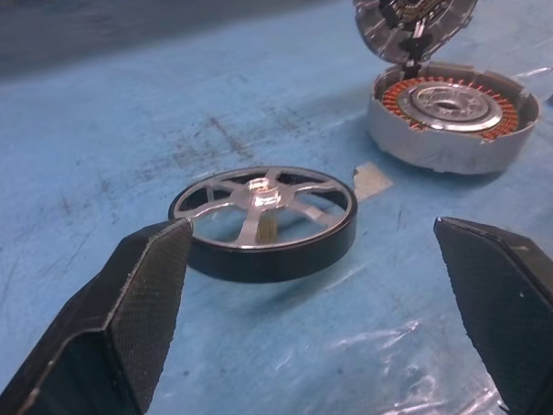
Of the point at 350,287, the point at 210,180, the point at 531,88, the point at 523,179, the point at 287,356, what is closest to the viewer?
the point at 287,356

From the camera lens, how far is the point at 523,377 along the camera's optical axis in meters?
0.07

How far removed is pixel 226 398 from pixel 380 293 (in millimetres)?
76

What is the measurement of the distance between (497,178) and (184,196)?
0.579 ft

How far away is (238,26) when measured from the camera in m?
0.40

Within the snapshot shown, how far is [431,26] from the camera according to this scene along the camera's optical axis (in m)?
0.23

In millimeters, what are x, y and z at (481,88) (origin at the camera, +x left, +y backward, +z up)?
(-132, -231, 77)

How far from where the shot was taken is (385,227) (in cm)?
18.4

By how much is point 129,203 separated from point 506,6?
1.577 feet

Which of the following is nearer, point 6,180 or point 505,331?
point 505,331

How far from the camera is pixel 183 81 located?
0.30 meters

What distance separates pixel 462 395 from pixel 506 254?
80 millimetres

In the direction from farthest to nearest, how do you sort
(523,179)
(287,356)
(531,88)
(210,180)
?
(531,88) > (523,179) > (210,180) > (287,356)

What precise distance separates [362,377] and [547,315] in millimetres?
84

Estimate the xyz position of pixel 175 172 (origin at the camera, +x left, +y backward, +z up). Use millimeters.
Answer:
(61, -219, 21)

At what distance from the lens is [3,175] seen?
0.22m

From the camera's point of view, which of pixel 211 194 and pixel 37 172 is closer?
pixel 211 194

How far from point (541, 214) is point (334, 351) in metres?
0.14

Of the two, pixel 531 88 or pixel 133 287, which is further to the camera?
pixel 531 88

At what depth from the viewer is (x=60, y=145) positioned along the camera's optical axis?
0.798 ft

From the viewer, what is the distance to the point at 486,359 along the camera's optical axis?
0.08m

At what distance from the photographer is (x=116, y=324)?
61 millimetres

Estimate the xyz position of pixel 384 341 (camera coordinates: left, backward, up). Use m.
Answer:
(-0.042, -0.141, -0.053)
